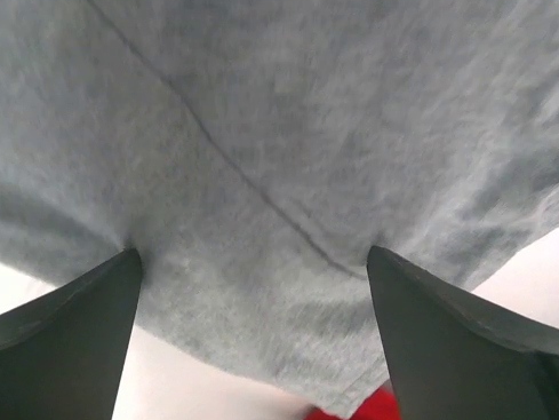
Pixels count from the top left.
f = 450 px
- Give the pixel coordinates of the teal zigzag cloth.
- No teal zigzag cloth in this image.
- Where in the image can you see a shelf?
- Not in view.
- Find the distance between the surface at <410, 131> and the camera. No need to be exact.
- 140mm.
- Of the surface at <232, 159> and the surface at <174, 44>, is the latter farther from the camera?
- No.
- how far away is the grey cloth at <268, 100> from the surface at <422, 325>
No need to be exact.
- 69mm.
